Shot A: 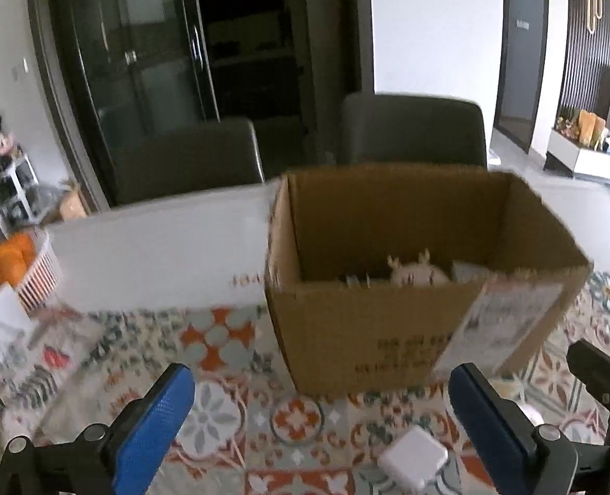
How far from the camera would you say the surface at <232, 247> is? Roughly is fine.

47 cm.

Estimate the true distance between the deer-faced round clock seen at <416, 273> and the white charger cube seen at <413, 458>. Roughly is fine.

18 cm.

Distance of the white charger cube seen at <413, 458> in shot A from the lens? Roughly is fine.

20 cm.

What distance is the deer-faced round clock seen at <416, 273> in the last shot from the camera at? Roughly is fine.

32 cm.

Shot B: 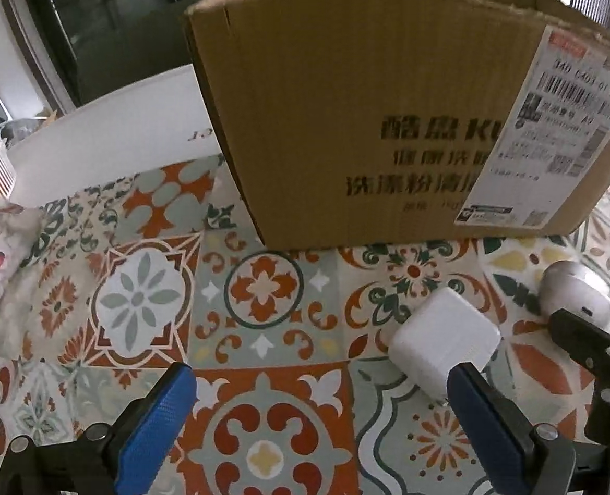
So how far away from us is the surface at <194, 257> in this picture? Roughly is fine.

21 cm.

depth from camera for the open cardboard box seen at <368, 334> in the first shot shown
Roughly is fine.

20 cm.

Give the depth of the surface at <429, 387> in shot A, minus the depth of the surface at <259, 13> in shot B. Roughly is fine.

18 cm.

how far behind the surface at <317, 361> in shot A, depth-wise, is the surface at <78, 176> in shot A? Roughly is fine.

120 cm.

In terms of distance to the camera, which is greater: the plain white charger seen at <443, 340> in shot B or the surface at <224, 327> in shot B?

The surface at <224, 327> in shot B.

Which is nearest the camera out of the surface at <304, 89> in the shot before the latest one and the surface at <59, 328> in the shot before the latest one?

The surface at <59, 328> in the shot before the latest one.

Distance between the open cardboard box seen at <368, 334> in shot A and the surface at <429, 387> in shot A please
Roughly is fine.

12 cm.

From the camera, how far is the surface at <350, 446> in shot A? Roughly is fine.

23 cm.

